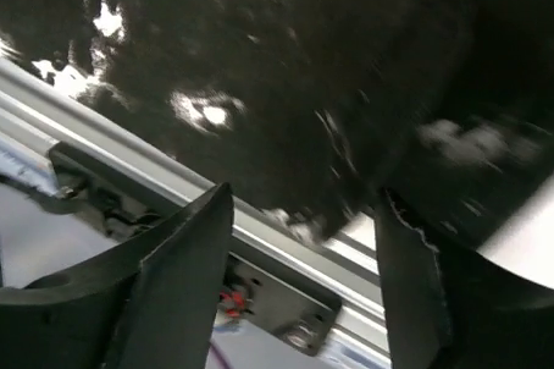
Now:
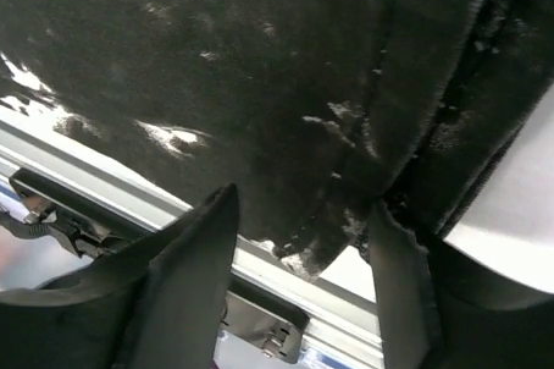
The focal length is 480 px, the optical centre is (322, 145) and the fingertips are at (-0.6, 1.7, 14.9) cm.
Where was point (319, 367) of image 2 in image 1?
[340, 361]
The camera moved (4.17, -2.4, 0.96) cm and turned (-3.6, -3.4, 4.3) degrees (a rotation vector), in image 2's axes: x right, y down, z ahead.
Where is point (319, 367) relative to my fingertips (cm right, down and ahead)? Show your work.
In image 1: (340, 361)
Lens distortion: small
Without the rotation = (340, 361) rotated by (3.6, 3.4, -4.3) degrees = (383, 324)
Shift in x = 383 - 319 = 64 px
Pixels from centre = 383 - 322 = 61 px
Depth = (focal length * move right - pixels from centre * move ahead) / shift = (480 * 4.17 - 61 * 0.96) / 64 = (2001.6 - 58.56) / 64 = 1943.04 / 64 = 30.4 cm
Right of the camera = (x - centre x) * depth / focal length = (319 - 322) * 30.4 / 480 = -0.2 cm
Down from the camera = (y - centre y) * depth / focal length = (367 - 145) * 30.4 / 480 = 14.1 cm
Offset = (right, down, depth) - fingertips = (-0.2, 14.1, 30.4) - (-0.6, 1.7, 14.9) = (0.4, 12.4, 15.5) cm
Between the fingers? no
